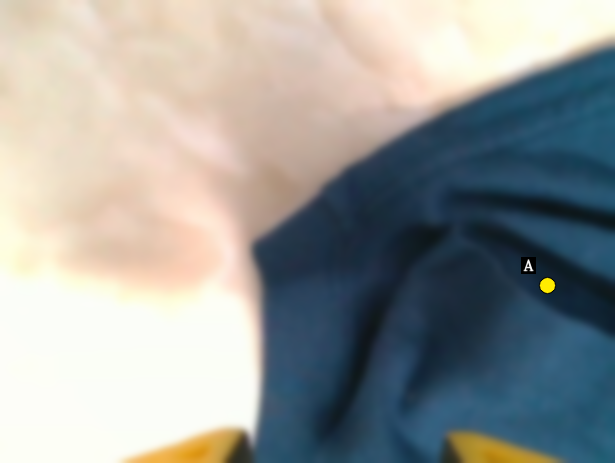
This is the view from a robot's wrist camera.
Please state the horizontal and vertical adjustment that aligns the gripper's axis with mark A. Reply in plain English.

Slide 5.4 cm right and 1.3 cm up.

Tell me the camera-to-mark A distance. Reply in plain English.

Roughly 13.0 cm.

